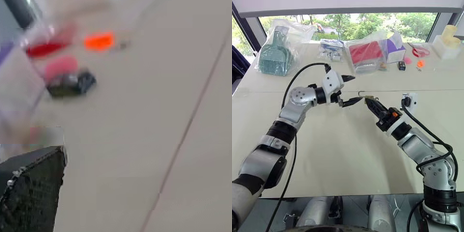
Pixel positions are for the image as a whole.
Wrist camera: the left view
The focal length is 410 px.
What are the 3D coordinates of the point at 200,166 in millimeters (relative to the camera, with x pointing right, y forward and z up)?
(57, 270, -34)

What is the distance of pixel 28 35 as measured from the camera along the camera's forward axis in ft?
2.022

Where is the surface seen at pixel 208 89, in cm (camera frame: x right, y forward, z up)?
(7.8, 33.6, 2.2)

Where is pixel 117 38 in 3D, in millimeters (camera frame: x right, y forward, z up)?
(3, 507, 94)

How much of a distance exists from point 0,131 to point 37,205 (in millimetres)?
265

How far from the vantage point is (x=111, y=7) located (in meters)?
0.609

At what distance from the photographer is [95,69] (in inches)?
18.04

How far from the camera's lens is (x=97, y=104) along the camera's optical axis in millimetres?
395

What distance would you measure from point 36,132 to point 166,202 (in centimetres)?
14.2

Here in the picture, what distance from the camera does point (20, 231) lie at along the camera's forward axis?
0.237 feet

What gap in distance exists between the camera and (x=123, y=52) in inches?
18.45

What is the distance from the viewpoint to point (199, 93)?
1.107 feet

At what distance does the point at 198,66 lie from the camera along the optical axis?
0.373m

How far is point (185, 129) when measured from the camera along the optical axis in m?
0.307
